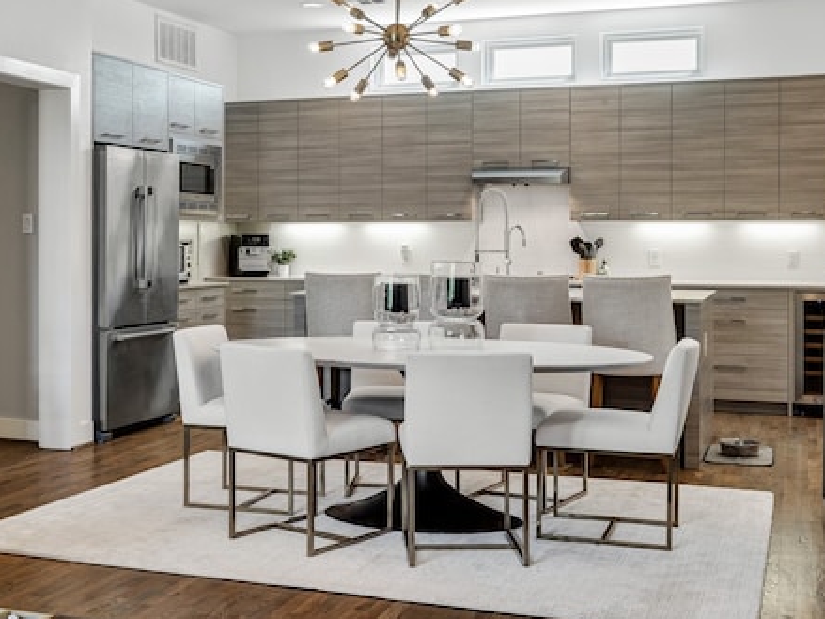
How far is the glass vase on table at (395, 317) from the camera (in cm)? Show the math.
Edges: (396, 275), (395, 350)
True span ≈ 31.6 cm
Span in the image = sqrt((396 - 395)^2 + (350 - 275)^2) = 75 px
Focal length ≈ 1140 px
Distance from the camera = focal length * true span / span in the image = 1140 * 31.6 / 75 = 480.3 cm
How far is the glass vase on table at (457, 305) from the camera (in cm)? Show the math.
Edges: (456, 260), (458, 340)
True span ≈ 33.7 cm
Span in the image = sqrt((458 - 456)^2 + (340 - 260)^2) = 80 px
Distance from the camera = focal length * true span / span in the image = 1140 * 33.7 / 80 = 480.2 cm
